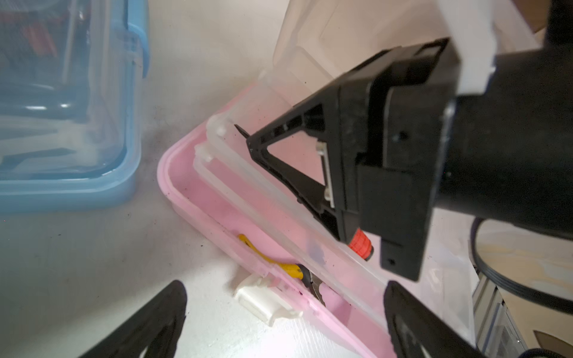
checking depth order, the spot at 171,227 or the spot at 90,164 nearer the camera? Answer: The spot at 90,164
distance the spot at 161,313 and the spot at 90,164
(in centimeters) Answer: 9.3 centimetres
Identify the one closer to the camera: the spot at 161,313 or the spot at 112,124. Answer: The spot at 161,313
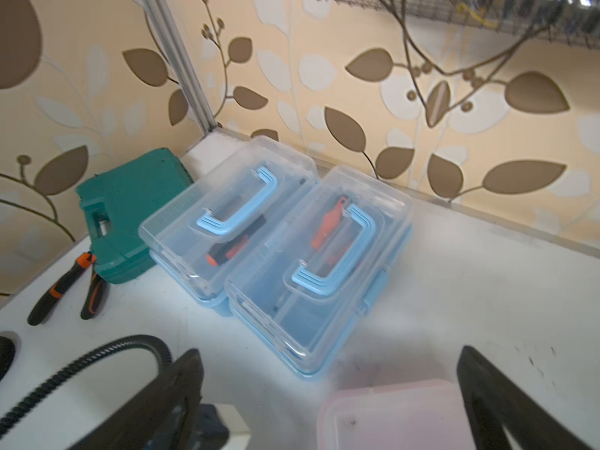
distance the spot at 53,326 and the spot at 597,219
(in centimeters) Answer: 91.0 centimetres
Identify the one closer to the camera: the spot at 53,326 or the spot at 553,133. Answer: The spot at 553,133
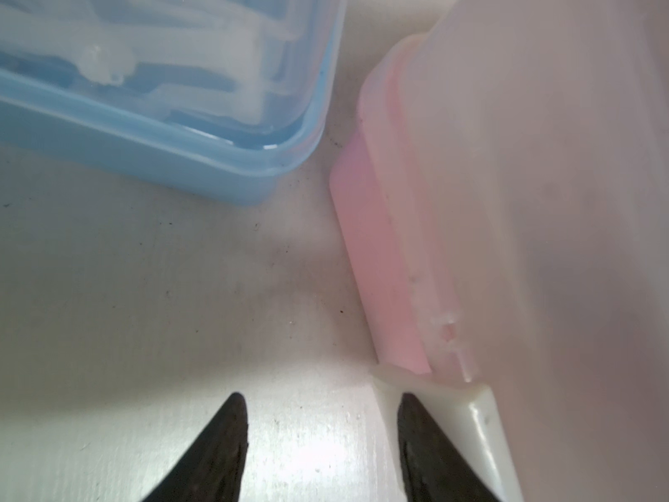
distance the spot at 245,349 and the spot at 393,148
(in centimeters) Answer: 11.5 centimetres
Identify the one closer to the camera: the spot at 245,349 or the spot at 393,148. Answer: The spot at 393,148
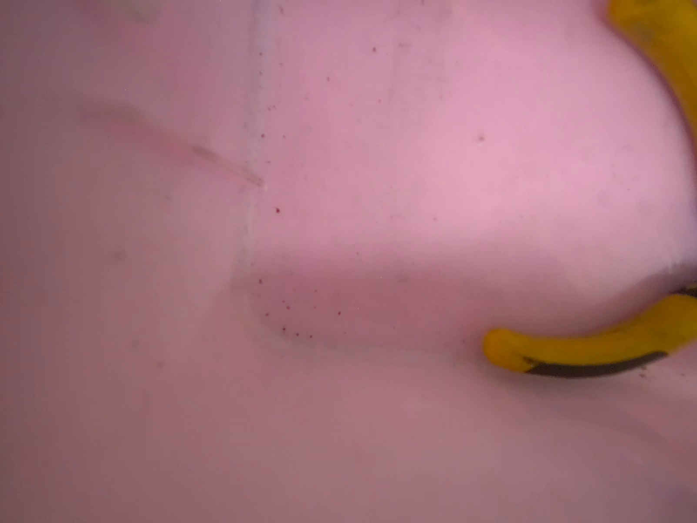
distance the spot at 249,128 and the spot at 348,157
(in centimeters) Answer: 3.1 centimetres
